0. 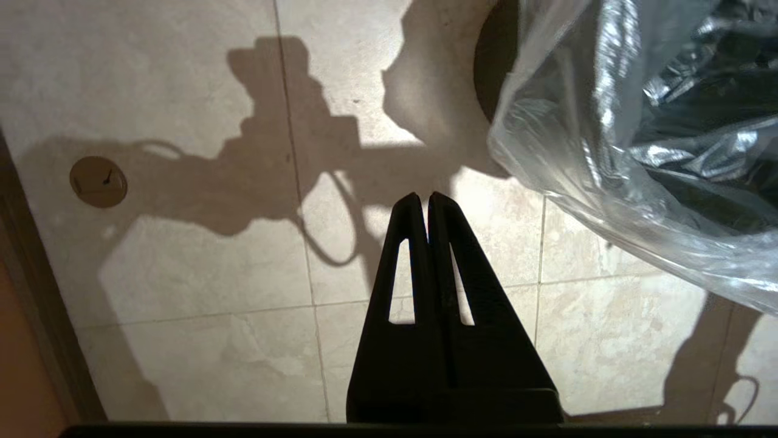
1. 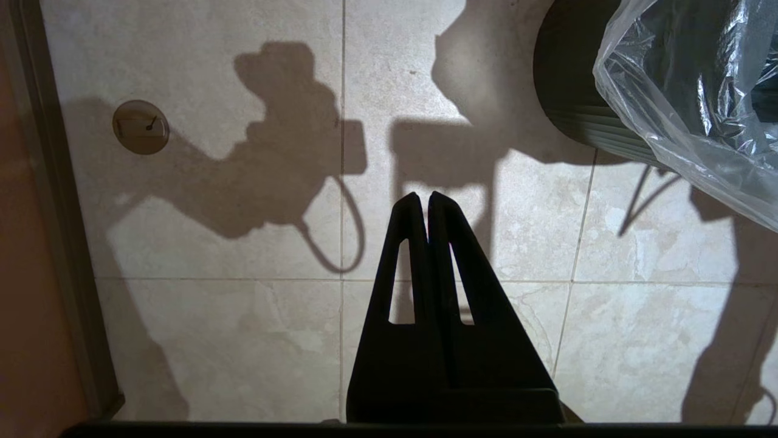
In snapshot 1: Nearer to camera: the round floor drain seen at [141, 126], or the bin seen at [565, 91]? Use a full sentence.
Between the round floor drain seen at [141, 126] and the bin seen at [565, 91], the one more in the foreground is the bin.
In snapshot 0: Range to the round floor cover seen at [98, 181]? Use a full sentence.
The round floor cover seen at [98, 181] lies at roughly 445 mm from the camera.
